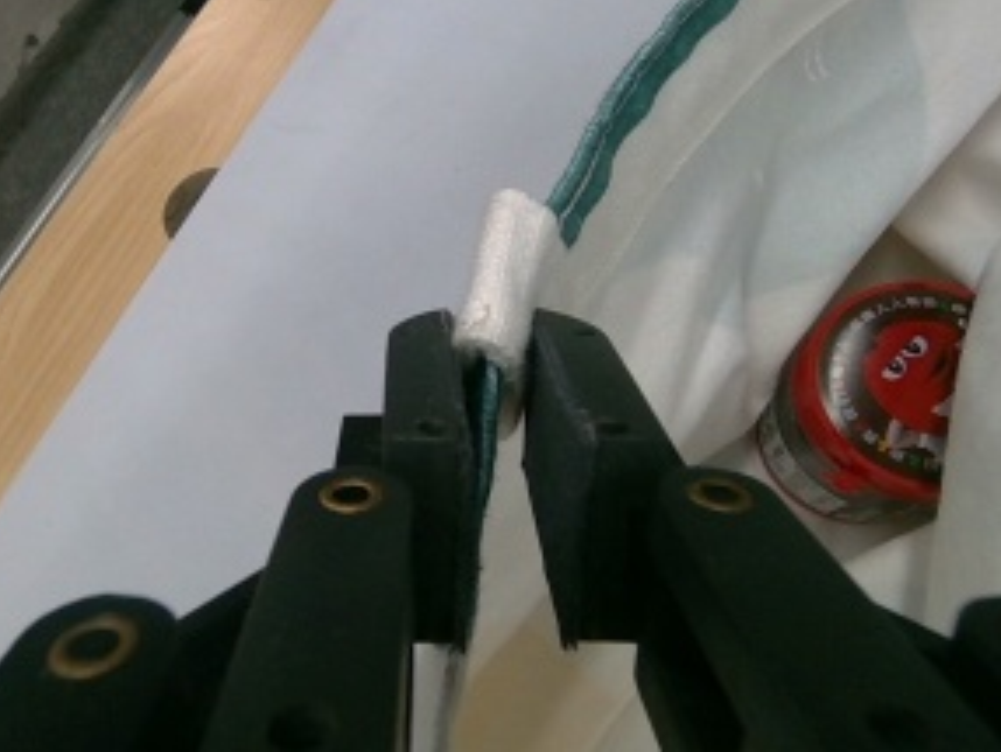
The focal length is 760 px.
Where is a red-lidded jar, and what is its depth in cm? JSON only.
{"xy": [852, 424], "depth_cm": 21.5}
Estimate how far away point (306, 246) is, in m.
0.36
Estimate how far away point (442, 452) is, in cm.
7.8
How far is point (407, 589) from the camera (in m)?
0.06
